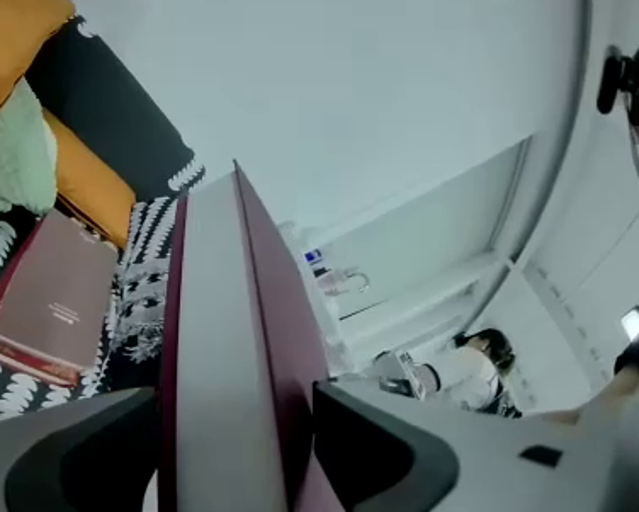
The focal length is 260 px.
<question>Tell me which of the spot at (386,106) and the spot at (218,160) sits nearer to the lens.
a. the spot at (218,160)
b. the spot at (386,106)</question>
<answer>a.</answer>
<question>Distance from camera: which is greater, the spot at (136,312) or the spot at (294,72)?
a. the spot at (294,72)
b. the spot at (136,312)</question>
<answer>a.</answer>
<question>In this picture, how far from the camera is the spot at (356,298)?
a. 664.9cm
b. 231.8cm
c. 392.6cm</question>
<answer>b.</answer>
